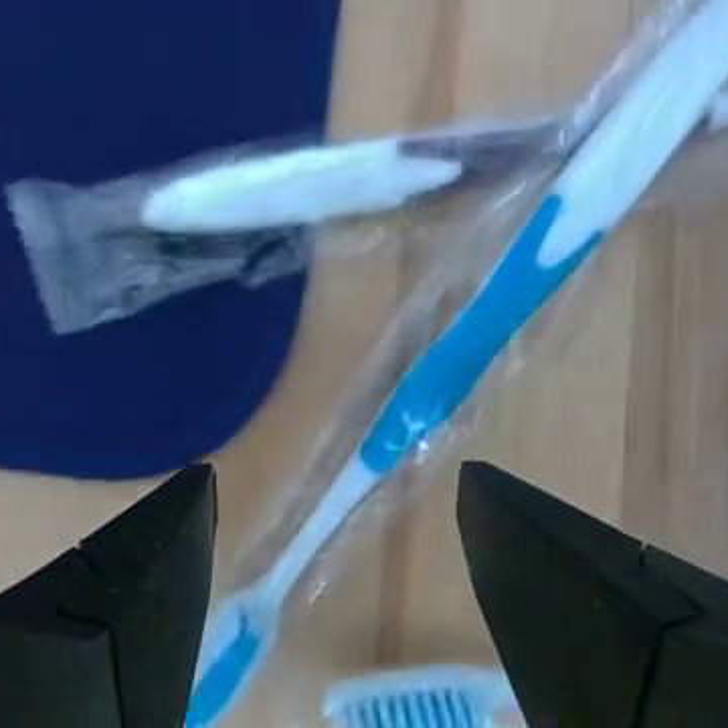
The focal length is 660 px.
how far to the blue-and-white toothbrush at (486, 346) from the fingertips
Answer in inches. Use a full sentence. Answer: The blue-and-white toothbrush at (486, 346) is located 1.7 inches from the end effector's fingertips.
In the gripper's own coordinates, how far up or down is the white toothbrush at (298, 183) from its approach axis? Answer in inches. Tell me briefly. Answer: Move 1.8 inches up.
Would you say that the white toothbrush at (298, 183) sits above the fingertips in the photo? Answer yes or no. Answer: Yes.
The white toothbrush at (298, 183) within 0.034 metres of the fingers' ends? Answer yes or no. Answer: no
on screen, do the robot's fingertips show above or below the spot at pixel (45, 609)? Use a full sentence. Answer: In the picture, the robot's fingertips are above the spot at pixel (45, 609).
